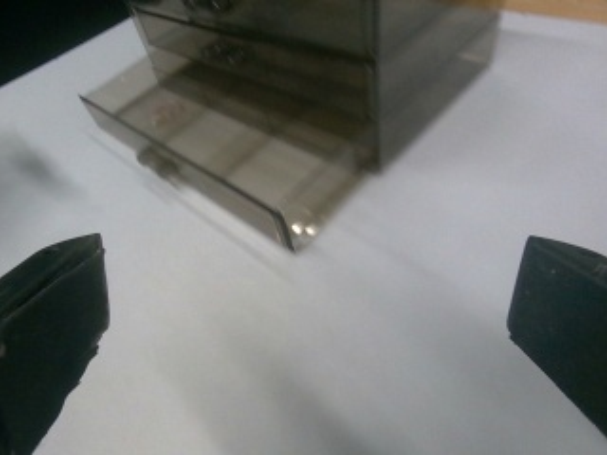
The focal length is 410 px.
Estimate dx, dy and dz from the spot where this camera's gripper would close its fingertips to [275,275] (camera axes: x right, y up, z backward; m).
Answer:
(-0.013, -0.018, -0.099)

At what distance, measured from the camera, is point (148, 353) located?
0.193m

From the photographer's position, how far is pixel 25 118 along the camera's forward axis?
0.366 meters

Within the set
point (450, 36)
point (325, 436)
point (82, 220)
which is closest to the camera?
point (325, 436)

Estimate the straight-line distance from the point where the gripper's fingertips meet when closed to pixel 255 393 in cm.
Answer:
9.1

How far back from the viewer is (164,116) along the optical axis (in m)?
0.321

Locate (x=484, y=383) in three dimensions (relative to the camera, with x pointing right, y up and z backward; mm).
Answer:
(69, -60, -165)

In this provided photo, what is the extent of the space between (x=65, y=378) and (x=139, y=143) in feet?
0.782

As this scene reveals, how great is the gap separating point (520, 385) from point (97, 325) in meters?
0.154

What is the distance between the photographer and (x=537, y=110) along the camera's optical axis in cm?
26.1

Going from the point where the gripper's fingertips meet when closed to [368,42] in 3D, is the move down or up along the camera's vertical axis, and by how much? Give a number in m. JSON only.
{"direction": "up", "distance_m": 0.090}

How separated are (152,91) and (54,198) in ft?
0.418

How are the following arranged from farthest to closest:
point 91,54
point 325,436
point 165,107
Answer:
point 91,54 > point 165,107 > point 325,436

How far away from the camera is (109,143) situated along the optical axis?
1.040 ft

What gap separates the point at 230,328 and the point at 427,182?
0.438 ft

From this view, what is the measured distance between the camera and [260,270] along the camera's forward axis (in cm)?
21.5

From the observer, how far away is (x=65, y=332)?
0.225 ft

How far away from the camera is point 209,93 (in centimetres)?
31.7

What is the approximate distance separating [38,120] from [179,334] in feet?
0.953

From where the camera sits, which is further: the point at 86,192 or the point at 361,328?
the point at 86,192

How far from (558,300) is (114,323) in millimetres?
196

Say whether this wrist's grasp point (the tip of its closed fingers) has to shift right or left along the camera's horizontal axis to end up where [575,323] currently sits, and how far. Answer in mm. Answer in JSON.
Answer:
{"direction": "right", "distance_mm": 48}

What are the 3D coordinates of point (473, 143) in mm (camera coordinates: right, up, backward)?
(99, 50, -252)

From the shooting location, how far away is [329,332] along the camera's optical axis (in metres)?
0.187

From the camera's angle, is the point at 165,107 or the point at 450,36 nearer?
the point at 450,36

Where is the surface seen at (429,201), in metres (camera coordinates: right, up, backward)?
(0.067, 0.014, -0.228)

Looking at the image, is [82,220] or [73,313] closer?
[73,313]
